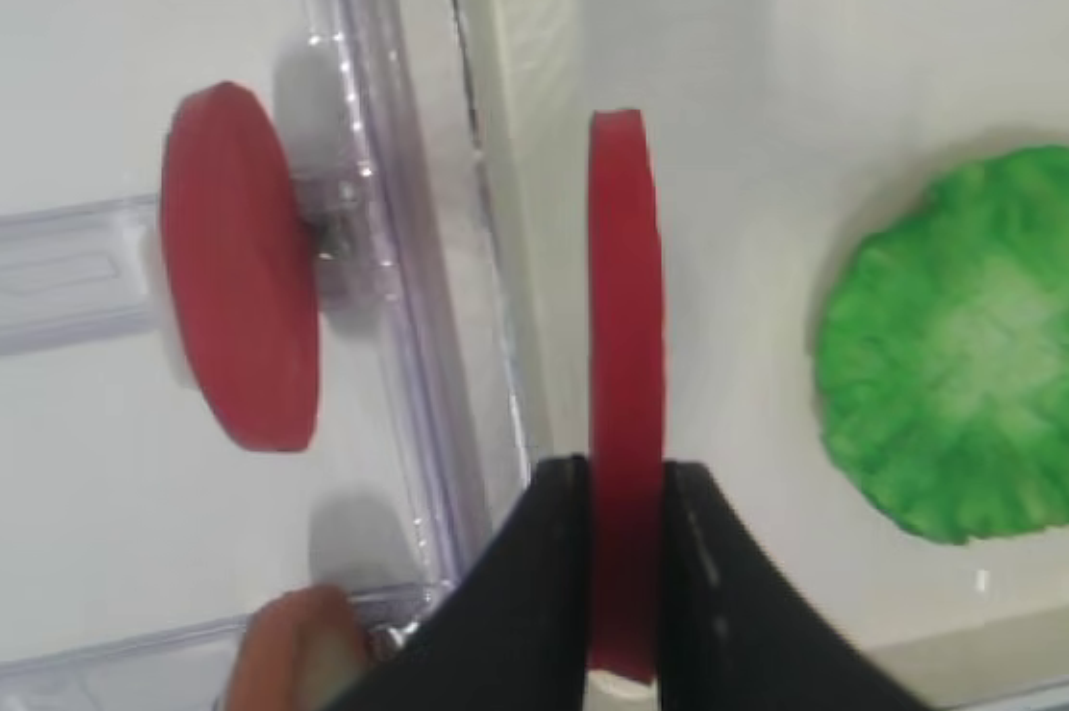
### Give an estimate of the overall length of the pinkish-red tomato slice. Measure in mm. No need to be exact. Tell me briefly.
Around 69 mm, longest side.

